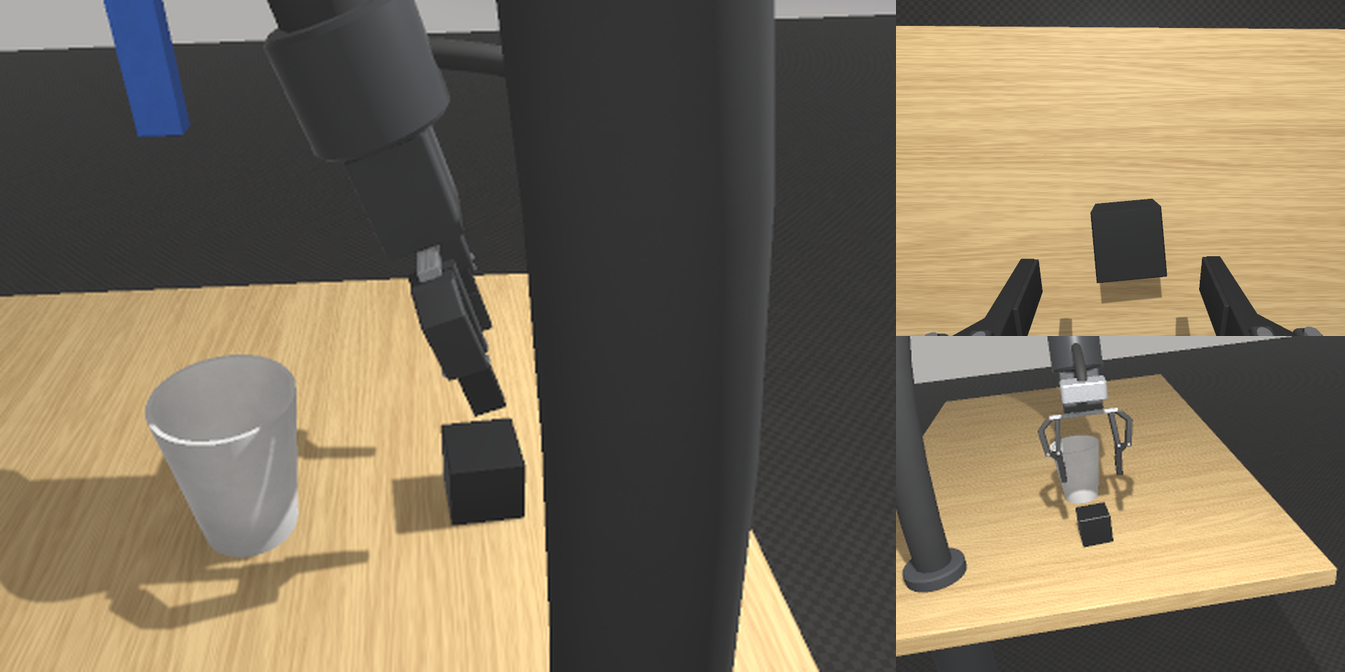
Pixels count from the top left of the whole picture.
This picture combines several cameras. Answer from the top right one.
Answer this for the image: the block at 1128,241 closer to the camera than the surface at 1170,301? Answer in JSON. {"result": true}
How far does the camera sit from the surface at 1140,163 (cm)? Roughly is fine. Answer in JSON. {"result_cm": 24}
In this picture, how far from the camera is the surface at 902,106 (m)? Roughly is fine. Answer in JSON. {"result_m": 0.23}
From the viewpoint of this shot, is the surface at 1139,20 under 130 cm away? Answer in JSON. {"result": true}
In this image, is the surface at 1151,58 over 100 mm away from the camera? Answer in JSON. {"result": true}
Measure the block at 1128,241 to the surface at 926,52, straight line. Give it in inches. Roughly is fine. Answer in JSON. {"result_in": 9}
